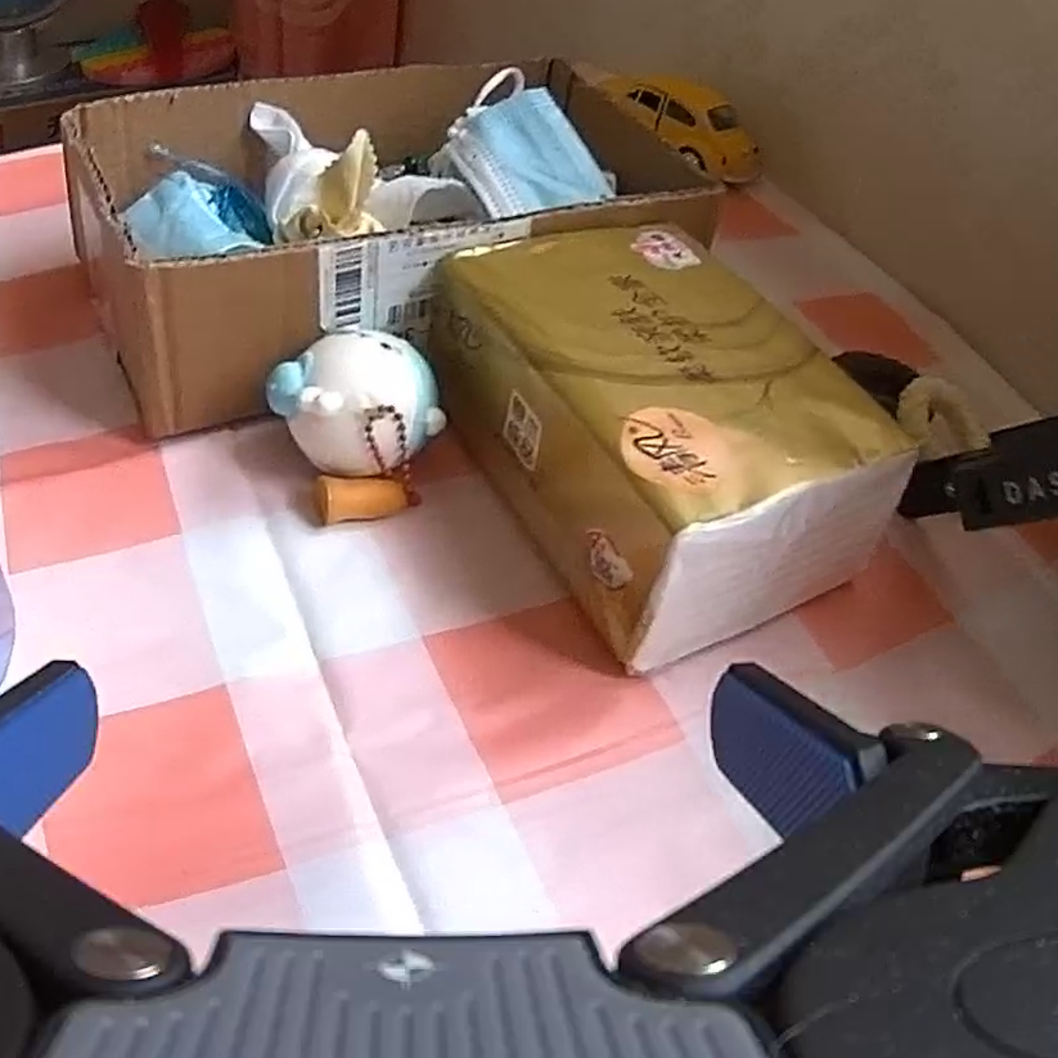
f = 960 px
If the round white-and-blue plush were set centered on the gold tissue pack, would some of the gold tissue pack still show around it when seen from above?
(1) no
(2) yes

2

Suppose you set the gold tissue pack and the round white-and-blue plush one over the other. Which one could be fully concealed beneath the other, the round white-and-blue plush or the gold tissue pack?
(1) the round white-and-blue plush
(2) the gold tissue pack

1

If this photo were rotated 90 degrees counterclockwise, would the round white-and-blue plush end up nearer the bottom or top?
(1) top
(2) bottom

2

Drag the round white-and-blue plush horizontally toward the nearest side edge of the frame. Which of its sides is at the front, right or left?
(1) left
(2) right

1

